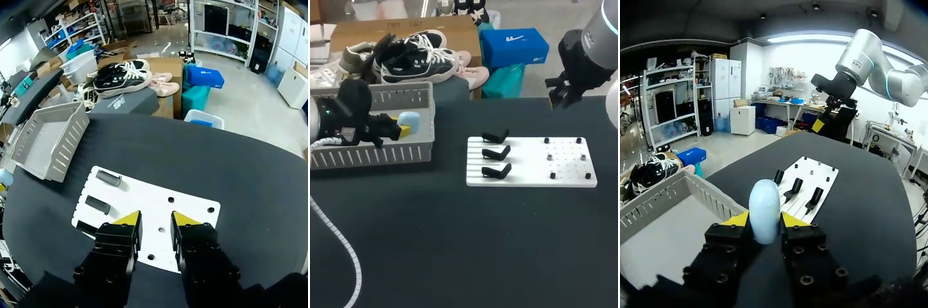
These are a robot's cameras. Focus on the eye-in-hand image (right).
For this photo, is the case at 764,208 or pixel 849,112 closer to the camera?
the case at 764,208
For this photo, is pixel 826,114 or pixel 676,72 closer to the camera?
pixel 826,114
For this photo, is pixel 763,259 or pixel 825,89 closer to the camera?
pixel 763,259
